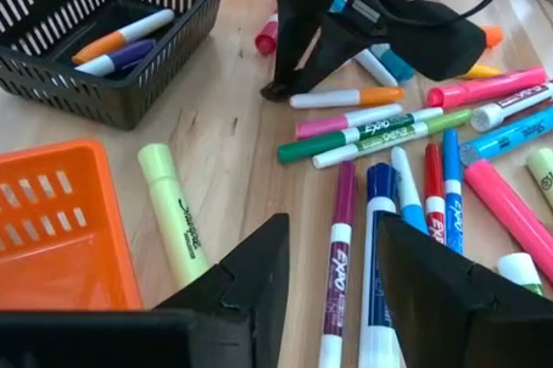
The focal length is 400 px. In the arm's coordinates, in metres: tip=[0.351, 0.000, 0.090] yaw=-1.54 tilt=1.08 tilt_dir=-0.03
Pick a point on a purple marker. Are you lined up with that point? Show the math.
Purple marker: pixel (336, 265)
Where the gripper would land if lowered vertically: (298, 348)
Error right in the picture ≈ 0.019 m
Error up in the picture ≈ 0.039 m
Picture right, in the arm's axes = (cos(yaw), sin(yaw)) = (cos(-1.54), sin(-1.54)) = (0.031, -1.000)
Picture up, in the arm's axes = (-sin(yaw), cos(yaw)) = (1.000, 0.031)
Move = error right * picture right + error up * picture up = 0.019 * (0.031, -1.000) + 0.039 * (1.000, 0.031) = (0.040, -0.018) m
Target = tip + move = (0.351, 0.000) + (0.040, -0.018) = (0.391, -0.018) m
Distance to move = sqrt(0.040^2 + (-0.018)^2) = 0.044 m
Lined up (within 0.02 m)? 0.044 >= 0.02, so no
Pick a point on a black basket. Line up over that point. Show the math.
Black basket: pixel (90, 90)
Where the gripper would land if lowered vertically: (298, 348)
Error right in the picture ≈ -0.120 m
Error up in the picture ≈ 0.116 m
Picture right, in the arm's axes = (cos(yaw), sin(yaw)) = (cos(-1.54), sin(-1.54)) = (0.031, -1.000)
Picture up, in the arm's axes = (-sin(yaw), cos(yaw)) = (1.000, 0.031)
Move = error right * picture right + error up * picture up = -0.120 * (0.031, -1.000) + 0.116 * (1.000, 0.031) = (0.112, 0.124) m
Target = tip + move = (0.351, 0.000) + (0.112, 0.124) = (0.463, 0.124) m
Distance to move = sqrt(0.112^2 + 0.124^2) = 0.167 m
Lined up before the move (within 0.02 m)? 0.167 >= 0.02, so no
